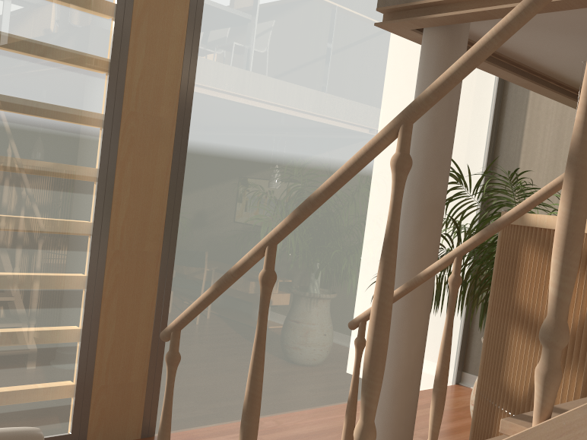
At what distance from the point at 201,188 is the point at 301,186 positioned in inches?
34.1

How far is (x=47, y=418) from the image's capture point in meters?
3.72

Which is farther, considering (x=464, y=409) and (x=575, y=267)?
(x=464, y=409)

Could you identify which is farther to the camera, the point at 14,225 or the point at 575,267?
the point at 14,225

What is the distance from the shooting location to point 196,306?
210 cm

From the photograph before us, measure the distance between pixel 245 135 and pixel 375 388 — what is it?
3.09 meters

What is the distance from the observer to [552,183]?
7.38 feet

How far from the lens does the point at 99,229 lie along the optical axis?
3.82 m

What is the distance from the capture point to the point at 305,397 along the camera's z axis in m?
5.10

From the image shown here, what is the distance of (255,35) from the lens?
4428 millimetres

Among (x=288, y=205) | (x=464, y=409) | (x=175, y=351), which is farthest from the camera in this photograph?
(x=464, y=409)

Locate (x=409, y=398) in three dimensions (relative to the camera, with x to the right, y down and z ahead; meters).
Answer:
(0.52, 0.80, 3.00)

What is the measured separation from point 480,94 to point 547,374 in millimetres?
5332

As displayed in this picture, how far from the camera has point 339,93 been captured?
5.00m

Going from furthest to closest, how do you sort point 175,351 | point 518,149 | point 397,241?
point 518,149 > point 175,351 > point 397,241

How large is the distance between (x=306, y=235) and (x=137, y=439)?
1.82 m

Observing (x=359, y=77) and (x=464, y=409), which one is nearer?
(x=359, y=77)

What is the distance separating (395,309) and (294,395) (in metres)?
2.26

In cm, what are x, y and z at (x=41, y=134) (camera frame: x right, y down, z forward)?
(-131, -45, 354)

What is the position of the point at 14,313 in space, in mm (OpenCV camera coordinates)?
(-1466, 491, 3538)

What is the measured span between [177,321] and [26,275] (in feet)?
5.71

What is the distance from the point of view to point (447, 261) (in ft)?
8.30

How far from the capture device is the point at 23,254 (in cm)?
354
